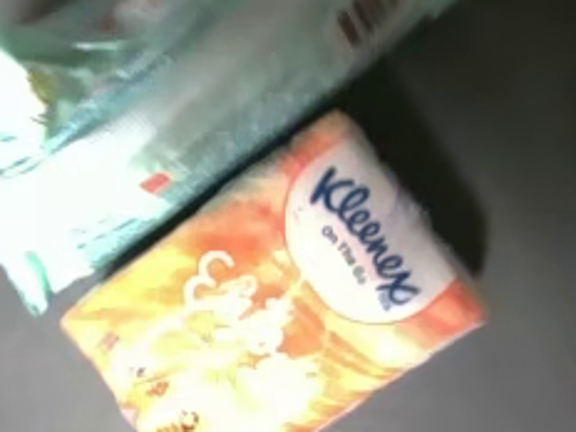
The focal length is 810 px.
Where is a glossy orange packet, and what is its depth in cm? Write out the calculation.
Location: (299, 294)
Opposite edges: (128, 414), (418, 209)
Size in pixels = sqrt((418 - 128)^2 + (414 - 209)^2) = 355 px
True size ≈ 7.2 cm
Distance = focal length * true size / size in pixels = 810 * 7.2 / 355 = 16.4 cm
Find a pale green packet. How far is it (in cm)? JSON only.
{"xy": [95, 110], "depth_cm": 14.9}
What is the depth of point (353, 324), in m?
0.155
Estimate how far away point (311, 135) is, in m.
0.154
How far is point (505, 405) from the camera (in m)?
0.178
